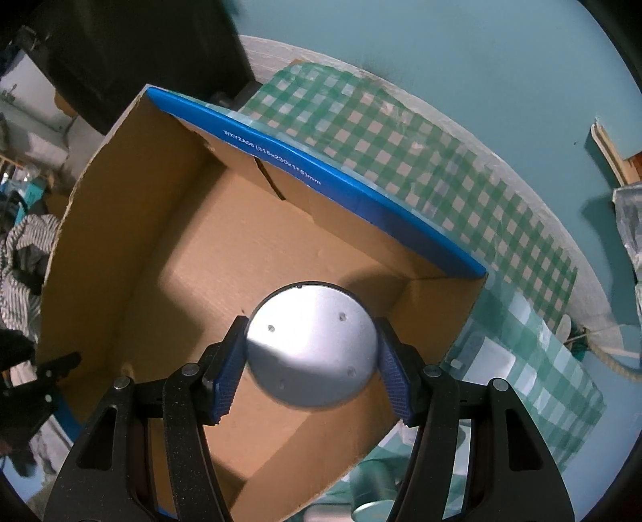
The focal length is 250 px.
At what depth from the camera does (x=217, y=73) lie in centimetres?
66.3

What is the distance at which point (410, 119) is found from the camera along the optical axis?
21.09 inches

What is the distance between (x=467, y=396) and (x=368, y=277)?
0.450 ft

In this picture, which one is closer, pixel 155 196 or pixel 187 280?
pixel 155 196

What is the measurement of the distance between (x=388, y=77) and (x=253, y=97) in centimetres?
37.8

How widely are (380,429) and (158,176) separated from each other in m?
0.232

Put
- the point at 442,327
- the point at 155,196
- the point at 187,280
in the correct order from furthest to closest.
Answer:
1. the point at 187,280
2. the point at 155,196
3. the point at 442,327

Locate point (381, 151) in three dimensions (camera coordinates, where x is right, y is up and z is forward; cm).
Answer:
(17.5, 27.1, 55.9)

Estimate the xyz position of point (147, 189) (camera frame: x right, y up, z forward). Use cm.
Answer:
(-13.7, 6.0, 16.9)

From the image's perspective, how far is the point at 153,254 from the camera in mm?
214

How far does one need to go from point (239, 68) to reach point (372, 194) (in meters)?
1.003

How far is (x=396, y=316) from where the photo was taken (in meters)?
0.175

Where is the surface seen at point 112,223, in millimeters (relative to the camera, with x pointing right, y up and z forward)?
(-161, 30, 151)

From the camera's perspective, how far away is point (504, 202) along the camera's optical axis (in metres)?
0.497

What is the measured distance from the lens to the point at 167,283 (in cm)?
21.0

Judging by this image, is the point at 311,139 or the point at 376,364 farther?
the point at 311,139

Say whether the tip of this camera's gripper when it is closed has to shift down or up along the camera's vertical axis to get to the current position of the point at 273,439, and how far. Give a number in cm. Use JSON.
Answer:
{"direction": "down", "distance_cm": 13.4}

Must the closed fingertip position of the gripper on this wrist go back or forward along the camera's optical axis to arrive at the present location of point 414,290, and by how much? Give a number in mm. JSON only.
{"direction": "forward", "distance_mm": 37}

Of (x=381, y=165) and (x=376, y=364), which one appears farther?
(x=381, y=165)

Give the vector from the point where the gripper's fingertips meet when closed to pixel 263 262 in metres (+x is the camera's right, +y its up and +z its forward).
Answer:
(-0.040, 0.035, 0.075)

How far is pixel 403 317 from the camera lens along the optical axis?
0.519 feet

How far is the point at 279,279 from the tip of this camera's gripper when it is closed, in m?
0.081

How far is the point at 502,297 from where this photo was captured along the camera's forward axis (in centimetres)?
18.2

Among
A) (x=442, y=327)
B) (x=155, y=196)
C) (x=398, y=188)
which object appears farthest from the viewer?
(x=398, y=188)

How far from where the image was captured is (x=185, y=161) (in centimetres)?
18.9

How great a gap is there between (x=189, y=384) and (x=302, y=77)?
2.526 ft

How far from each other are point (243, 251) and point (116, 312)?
0.163 meters
